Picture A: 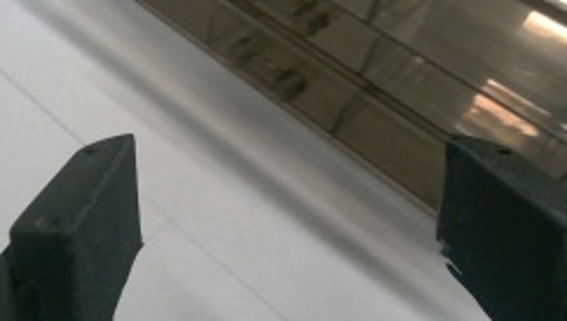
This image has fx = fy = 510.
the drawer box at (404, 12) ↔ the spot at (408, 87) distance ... 0.027 meters.
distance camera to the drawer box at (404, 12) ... 0.164 meters.
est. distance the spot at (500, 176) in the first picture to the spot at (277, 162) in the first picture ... 0.125 meters.
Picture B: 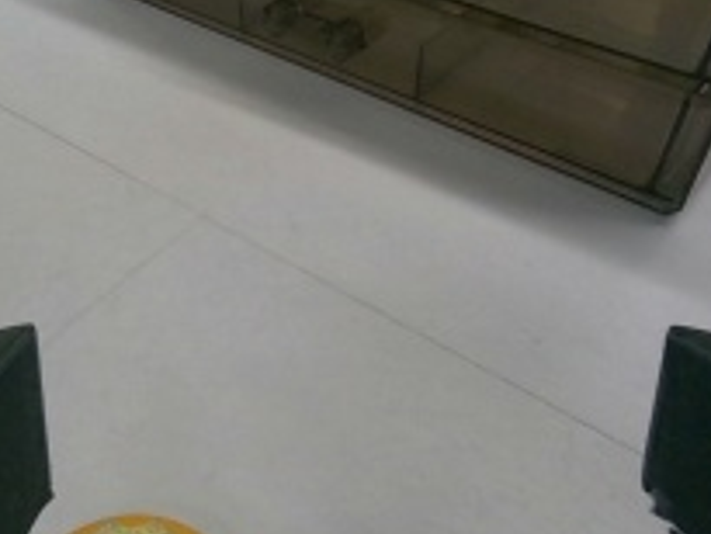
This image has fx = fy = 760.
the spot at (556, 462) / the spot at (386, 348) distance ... 0.044 meters.
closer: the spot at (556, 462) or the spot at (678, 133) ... The spot at (556, 462).
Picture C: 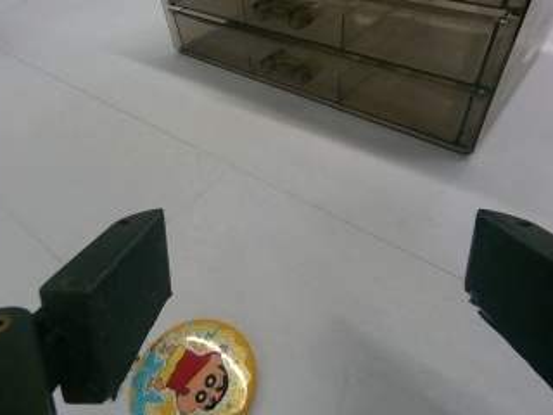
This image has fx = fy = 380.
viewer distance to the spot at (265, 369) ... 0.133 meters.
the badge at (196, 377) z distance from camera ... 0.128 meters.
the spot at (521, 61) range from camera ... 0.188 meters.
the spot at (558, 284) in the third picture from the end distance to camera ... 0.074 meters.
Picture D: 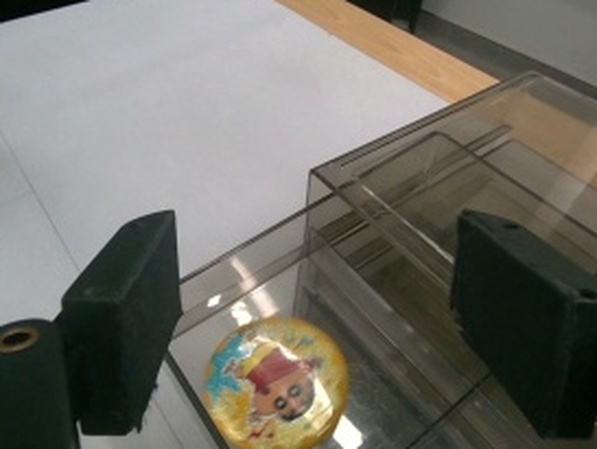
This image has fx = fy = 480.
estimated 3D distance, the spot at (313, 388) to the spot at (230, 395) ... 0.025 meters.
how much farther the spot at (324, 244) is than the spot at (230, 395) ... 0.035 meters.
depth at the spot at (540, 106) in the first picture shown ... 0.156 meters.
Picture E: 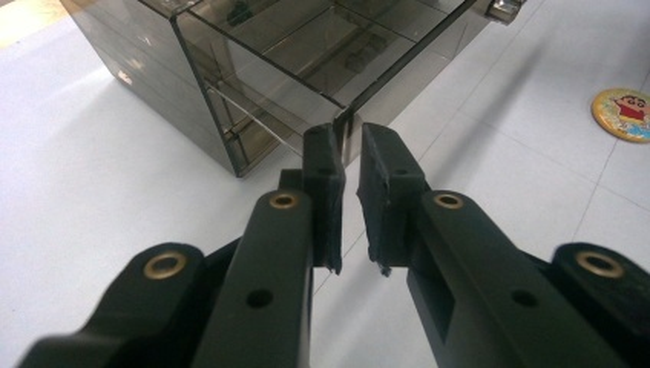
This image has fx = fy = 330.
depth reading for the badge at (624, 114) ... 0.216 meters.
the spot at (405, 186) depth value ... 0.083 meters.
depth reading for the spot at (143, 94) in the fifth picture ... 0.208 meters.
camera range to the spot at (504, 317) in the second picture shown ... 0.183 meters.
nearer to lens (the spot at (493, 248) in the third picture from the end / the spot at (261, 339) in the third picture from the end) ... The spot at (493, 248) in the third picture from the end.
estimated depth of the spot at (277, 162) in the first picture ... 0.206 meters.
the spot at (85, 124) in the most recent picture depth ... 0.218 meters.
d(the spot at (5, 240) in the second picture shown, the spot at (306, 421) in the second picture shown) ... 0.101 meters.
